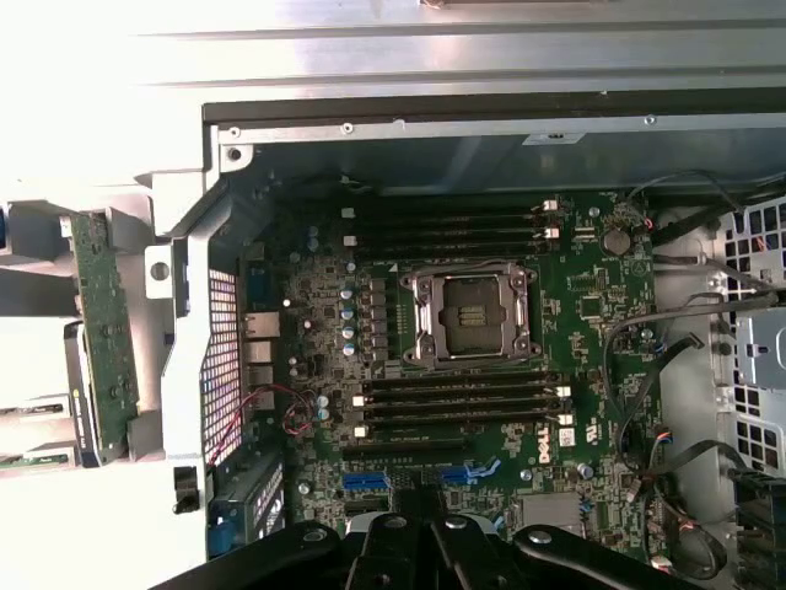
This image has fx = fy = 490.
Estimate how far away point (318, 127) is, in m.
0.217
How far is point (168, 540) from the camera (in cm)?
37.0
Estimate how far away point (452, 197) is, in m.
0.366
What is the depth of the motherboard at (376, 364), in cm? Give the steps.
Real span ≈ 26.1 cm
Endpoints: (245, 359), (600, 374)
Span in pixels = √((600 - 245)² + (374 - 359)²) = 355 px
Depth = focal length · real span / span in pixels = 490 · 26.1 / 355 = 36.0 cm
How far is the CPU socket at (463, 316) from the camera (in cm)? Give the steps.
Real span ≈ 8.3 cm
Endpoints: (416, 319), (527, 312)
Span in pixels = √((527 - 416)² + (319 - 312)²) = 111 px
Depth = focal length · real span / span in pixels = 490 · 8.3 / 111 = 36.6 cm
